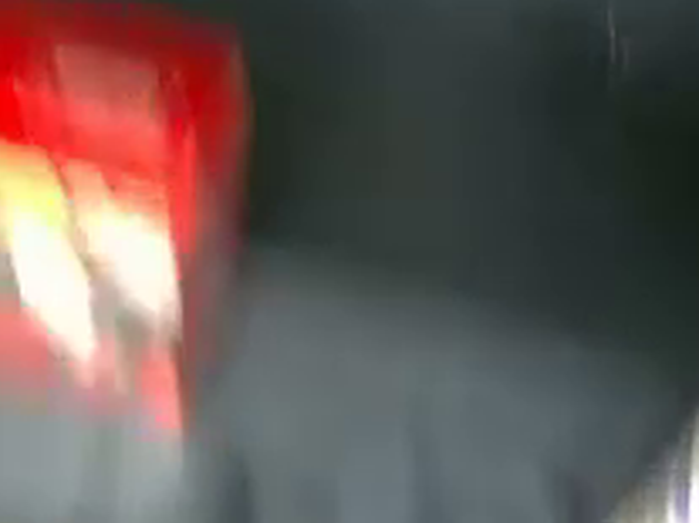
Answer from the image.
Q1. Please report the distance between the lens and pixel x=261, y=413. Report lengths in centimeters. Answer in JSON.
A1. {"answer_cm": 41}

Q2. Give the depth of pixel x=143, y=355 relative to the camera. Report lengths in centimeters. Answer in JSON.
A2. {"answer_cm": 38}

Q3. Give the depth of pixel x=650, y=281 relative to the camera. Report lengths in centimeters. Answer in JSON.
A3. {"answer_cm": 46}

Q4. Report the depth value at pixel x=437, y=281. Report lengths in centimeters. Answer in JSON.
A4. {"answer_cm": 45}

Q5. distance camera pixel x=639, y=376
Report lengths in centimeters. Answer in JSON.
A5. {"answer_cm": 44}

